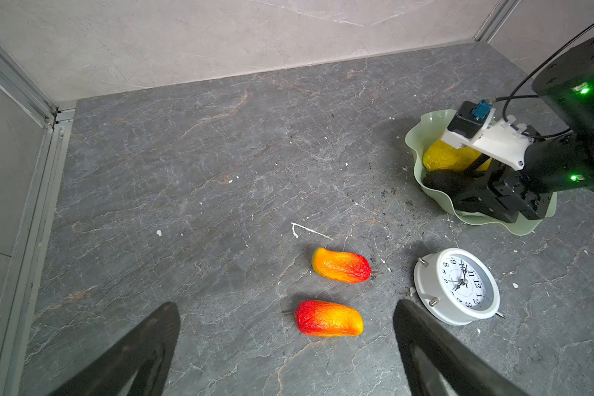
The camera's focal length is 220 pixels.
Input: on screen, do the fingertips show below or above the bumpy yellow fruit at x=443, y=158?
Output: below
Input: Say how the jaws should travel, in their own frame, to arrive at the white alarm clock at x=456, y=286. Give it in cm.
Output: right 21.9 centimetres / down 14.1 centimetres / forward 14.0 centimetres
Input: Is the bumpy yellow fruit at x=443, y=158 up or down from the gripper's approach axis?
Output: down
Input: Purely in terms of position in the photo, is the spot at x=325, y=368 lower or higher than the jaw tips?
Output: lower
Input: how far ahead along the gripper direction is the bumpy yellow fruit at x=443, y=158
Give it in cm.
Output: 30.0 centimetres
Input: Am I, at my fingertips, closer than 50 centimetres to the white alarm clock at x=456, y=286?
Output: yes
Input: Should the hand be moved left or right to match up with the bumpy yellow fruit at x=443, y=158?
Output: right
